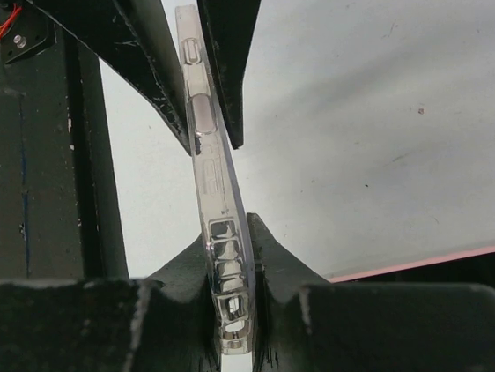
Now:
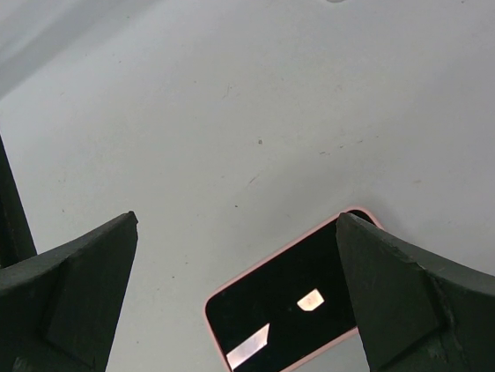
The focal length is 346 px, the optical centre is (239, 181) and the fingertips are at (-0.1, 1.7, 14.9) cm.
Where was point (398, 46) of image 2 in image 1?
out of view
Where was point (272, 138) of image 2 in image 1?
[440, 111]
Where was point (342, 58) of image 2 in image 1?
out of view
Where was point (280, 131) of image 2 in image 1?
[455, 105]
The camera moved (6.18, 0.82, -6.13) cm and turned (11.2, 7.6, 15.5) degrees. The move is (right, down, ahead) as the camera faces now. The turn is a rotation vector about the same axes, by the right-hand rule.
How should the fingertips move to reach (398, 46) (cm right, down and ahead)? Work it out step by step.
Same point in image 1: out of view, so can't triangulate
Depth by eye ≈ 30.7 cm
Right of the camera ≈ 14.3 cm
Down from the camera ≈ -12.1 cm
Offset = (right, down, depth) − fingertips = (14.3, -12.1, 30.7) − (-0.1, 1.7, 14.9) = (14.4, -13.8, 15.8) cm
Between the fingers? no
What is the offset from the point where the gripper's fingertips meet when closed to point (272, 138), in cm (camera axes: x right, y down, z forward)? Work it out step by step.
Same point in image 1: (440, 111)
Lens distortion: small
Without the rotation = (440, 111) rotated by (-11.2, -7.6, -15.5) degrees = (363, 141)
Shift in x = 363 − 272 = 91 px
Pixels from centre = 363 − 239 = 124 px
Depth = (focal length × move right − pixels from centre × move ahead) ÷ shift = (346 × 6.18 − 124 × (-6.13)) ÷ 91 = (2138.28 − (-760.12)) ÷ 91 = 2898.4 ÷ 91 = 31.9 cm
Right of the camera = (x − centre x) × depth ÷ focal length = (272 − 239) × 31.9 ÷ 346 = 3.0 cm
Down from the camera = (y − centre y) × depth ÷ focal length = (138 − 181) × 31.9 ÷ 346 = -4.0 cm
Offset = (right, down, depth) − fingertips = (3.0, -4.0, 31.9) − (-0.1, 1.7, 14.9) = (3.1, -5.7, 17.0) cm
Between the fingers? no
